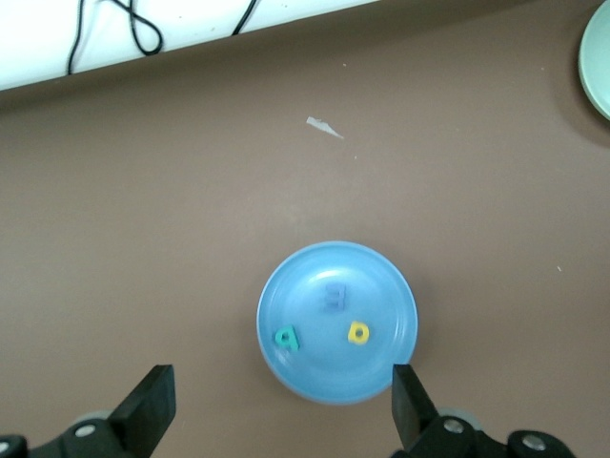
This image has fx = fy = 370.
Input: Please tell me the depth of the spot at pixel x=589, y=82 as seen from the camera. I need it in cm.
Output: 45.6 centimetres.
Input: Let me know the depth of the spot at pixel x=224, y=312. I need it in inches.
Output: 19.1 inches.
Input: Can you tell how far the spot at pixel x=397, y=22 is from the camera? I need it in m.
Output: 0.486 metres.
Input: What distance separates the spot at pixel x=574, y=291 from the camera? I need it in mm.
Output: 466 millimetres.
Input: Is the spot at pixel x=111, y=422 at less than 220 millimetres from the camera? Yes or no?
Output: Yes.
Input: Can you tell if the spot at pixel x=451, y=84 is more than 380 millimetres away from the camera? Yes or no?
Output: Yes.
